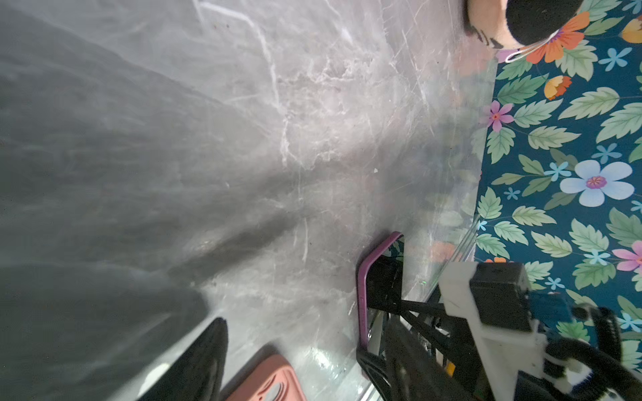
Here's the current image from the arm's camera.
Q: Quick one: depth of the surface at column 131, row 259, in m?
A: 0.079 meters, roughly.
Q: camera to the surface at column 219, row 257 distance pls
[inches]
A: Its depth is about 4.0 inches.
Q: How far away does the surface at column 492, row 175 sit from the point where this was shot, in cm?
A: 54.8 centimeters, roughly.
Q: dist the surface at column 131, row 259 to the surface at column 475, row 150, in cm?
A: Around 53.4 centimeters, point to point.
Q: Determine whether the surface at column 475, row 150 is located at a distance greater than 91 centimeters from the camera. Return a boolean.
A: false
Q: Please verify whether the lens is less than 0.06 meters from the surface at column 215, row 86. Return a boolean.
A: false
